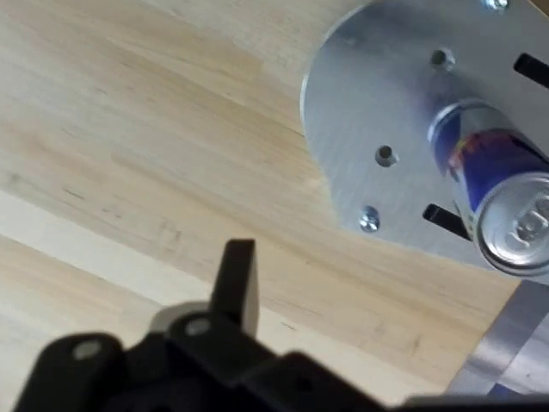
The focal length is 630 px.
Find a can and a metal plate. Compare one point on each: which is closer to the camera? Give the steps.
Can: pixel (511, 181), depth ~ 28.2 cm
Metal plate: pixel (361, 92), depth ~ 39.9 cm
Compare the depths: 28.2 < 39.9
Answer: can
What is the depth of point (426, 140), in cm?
40.9
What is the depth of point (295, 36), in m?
0.41
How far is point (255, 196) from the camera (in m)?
0.45
